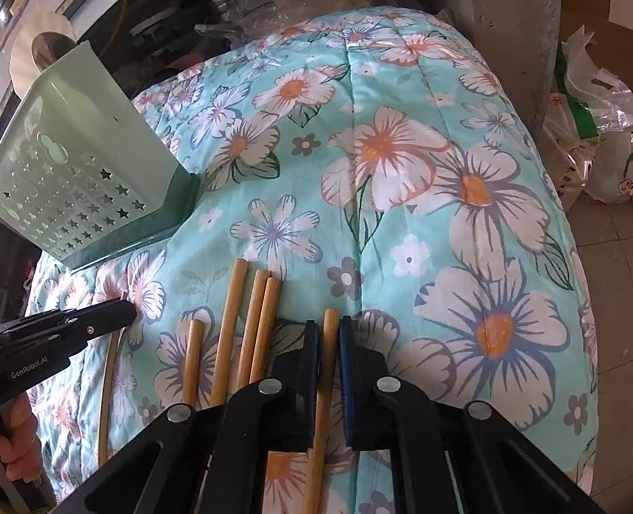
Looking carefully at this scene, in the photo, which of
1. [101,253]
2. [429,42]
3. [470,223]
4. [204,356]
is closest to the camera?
[470,223]

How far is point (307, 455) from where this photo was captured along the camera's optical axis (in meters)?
0.10

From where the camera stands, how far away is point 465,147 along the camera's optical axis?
0.12 metres

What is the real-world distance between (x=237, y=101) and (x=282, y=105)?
55 millimetres

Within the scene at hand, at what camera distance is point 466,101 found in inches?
5.50

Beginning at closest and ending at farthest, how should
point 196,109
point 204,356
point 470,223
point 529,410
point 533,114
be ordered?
point 529,410
point 470,223
point 204,356
point 196,109
point 533,114

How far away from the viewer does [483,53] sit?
26.6 cm

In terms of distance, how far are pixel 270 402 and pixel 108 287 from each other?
19.0 centimetres

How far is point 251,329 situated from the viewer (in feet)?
0.42

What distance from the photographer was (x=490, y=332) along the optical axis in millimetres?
91

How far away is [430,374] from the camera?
9.3 cm

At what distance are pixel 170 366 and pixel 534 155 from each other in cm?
23.1

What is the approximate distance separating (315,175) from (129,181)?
115mm

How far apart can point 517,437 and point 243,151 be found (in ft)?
0.66

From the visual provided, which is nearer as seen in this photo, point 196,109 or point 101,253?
point 101,253

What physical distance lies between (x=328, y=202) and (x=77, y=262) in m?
0.25

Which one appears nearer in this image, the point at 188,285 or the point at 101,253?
the point at 188,285

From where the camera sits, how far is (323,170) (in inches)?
5.83

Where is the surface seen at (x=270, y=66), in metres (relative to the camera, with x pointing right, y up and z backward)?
(-0.045, 0.180, -0.236)

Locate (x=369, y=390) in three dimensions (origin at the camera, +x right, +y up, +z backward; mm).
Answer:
(15, -38, -78)

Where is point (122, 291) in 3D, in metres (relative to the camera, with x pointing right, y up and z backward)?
(-0.139, -0.025, -0.179)

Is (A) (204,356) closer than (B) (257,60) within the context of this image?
Yes

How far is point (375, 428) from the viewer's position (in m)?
0.07
